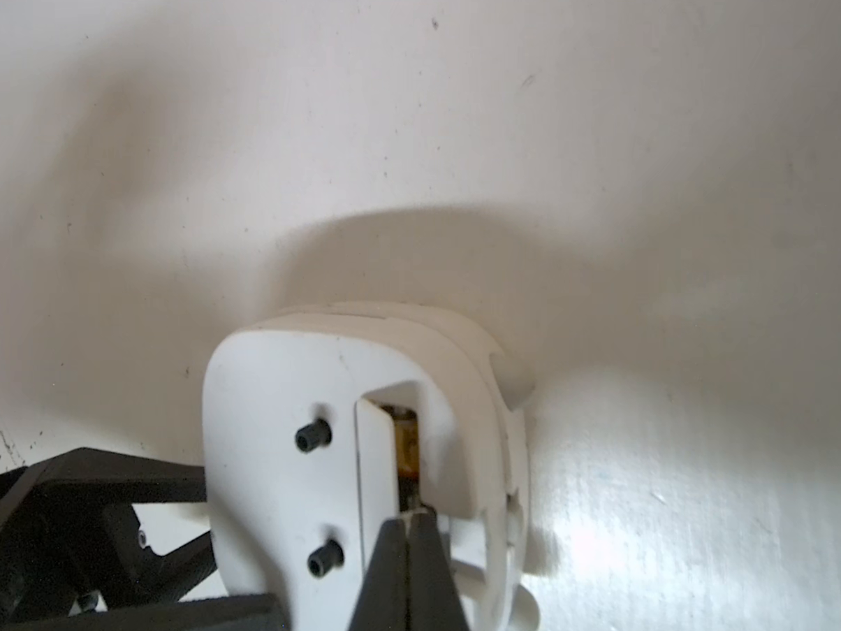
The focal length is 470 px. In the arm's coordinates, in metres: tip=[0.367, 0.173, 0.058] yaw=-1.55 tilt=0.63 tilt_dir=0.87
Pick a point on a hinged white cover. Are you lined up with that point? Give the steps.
Hinged white cover: pixel (376, 470)
Going straight down, the gripper lands at: (480, 456)
Error right in the picture ≈ -0.011 m
Error up in the picture ≈ 0.009 m, ignoring height (the point only appears below the landing spot because of the viewpoint)
Picture right, in the arm's axes = (cos(yaw), sin(yaw)) = (cos(-1.55), sin(-1.55)) = (0.021, -1.000)
Picture up, in the arm's axes = (-sin(yaw), cos(yaw)) = (1.000, 0.021)
Move = error right · picture right + error up · picture up = -0.011 · (0.021, -1.000) + 0.009 · (1.000, 0.021) = (0.009, 0.011) m
Target = tip + move = (0.367, 0.173) + (0.009, 0.011) = (0.376, 0.184) m
Length of the move = √(0.009² + 0.011²) = 0.014 m
Lined up (within 0.02 m)? 0.014 < 0.02, so yes
